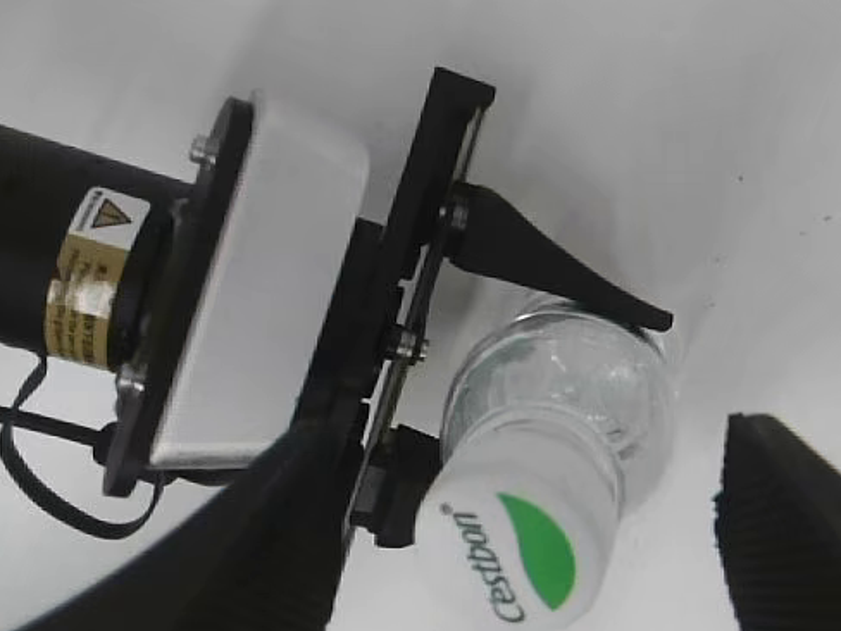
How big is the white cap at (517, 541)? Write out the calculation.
Real size ≈ 3.6 cm
Opposite edges: (517, 414), (517, 630)
Size in pixels = 630 - 414 = 216 px
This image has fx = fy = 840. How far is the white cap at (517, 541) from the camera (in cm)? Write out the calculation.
Depth = focal length * real size / size in pixels = 840 * 3.6 / 216 = 14.0 cm
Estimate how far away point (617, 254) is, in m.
0.313
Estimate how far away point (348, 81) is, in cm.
31.8
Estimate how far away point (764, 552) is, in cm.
10.2
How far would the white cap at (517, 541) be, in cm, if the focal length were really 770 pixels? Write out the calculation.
Depth = focal length * real size / size in pixels = 770 * 3.6 / 216 = 12.8 cm
